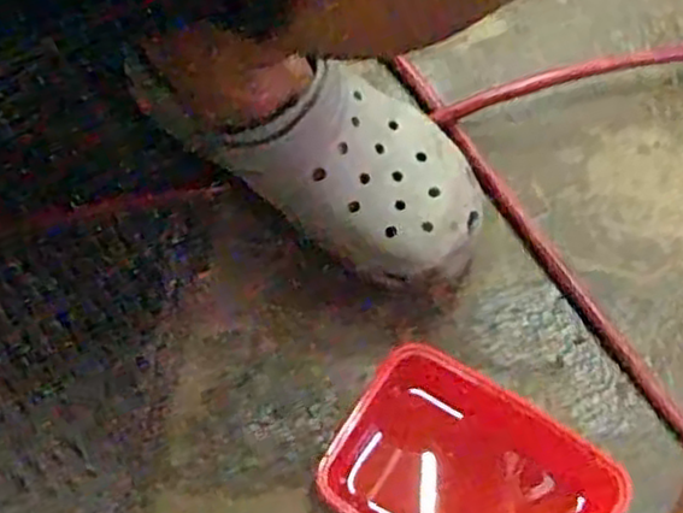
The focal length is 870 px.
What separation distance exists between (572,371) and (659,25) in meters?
0.303

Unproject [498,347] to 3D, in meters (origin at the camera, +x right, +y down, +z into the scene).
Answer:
(0.111, 0.064, 0.608)

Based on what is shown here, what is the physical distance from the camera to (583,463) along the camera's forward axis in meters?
0.527

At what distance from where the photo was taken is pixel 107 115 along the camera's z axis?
0.618 metres

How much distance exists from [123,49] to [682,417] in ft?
1.494

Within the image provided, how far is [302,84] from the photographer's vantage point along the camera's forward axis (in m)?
0.589

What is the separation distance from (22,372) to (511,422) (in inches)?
12.78

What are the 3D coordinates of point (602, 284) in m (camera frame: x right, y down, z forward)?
(0.191, 0.021, 0.631)

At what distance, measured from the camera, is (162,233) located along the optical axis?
0.618m

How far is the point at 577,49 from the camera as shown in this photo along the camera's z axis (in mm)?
721

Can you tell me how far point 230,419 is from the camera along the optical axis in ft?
1.944

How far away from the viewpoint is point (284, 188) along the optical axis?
2.006 ft

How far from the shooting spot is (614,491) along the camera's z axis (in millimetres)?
515

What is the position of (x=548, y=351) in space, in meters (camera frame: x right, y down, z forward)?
(0.146, 0.067, 0.607)

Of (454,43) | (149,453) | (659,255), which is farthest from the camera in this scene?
(454,43)

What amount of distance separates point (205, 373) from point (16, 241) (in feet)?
0.511

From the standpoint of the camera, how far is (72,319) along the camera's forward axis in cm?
60.0

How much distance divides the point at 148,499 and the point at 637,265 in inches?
15.23

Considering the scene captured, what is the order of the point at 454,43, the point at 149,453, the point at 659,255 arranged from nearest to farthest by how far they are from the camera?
1. the point at 149,453
2. the point at 659,255
3. the point at 454,43

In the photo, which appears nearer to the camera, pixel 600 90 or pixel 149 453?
pixel 149 453

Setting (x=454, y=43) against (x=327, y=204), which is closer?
(x=327, y=204)

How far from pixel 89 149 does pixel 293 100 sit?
0.482ft

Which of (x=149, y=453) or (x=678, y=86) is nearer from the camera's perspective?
(x=149, y=453)
